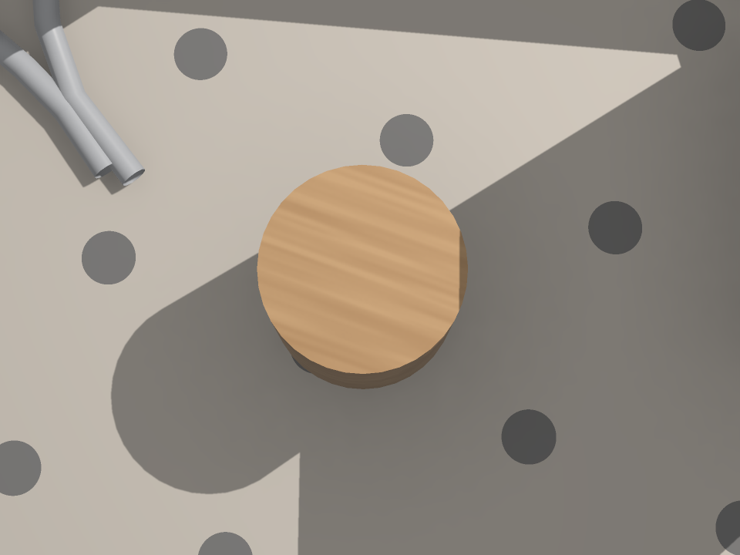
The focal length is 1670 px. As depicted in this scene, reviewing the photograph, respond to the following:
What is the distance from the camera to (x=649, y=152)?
420 millimetres

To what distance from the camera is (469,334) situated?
41.4 cm

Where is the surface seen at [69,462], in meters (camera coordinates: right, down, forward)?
(-0.074, 0.045, 0.410)

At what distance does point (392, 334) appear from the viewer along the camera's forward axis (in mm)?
361

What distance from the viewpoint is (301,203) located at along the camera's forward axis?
14.34 inches

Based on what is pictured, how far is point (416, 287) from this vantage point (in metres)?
0.362

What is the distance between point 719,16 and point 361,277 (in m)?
0.128

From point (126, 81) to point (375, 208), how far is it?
0.092 m

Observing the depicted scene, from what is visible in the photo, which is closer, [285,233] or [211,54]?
[285,233]

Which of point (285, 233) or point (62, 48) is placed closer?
point (285, 233)

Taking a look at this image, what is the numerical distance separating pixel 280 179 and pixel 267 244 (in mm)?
58

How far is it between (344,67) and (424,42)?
2.1 centimetres

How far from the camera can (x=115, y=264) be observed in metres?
0.416

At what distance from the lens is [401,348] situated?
0.360 meters

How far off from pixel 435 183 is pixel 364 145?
20 mm

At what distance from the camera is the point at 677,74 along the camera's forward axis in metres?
0.423

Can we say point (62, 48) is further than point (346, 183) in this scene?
Yes

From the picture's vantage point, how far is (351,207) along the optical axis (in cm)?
36.4

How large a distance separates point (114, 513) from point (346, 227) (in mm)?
100

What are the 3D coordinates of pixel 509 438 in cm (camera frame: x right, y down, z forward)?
(3.4, 4.0, 41.1)

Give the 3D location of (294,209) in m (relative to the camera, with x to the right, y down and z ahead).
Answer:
(-0.017, -0.015, 0.364)
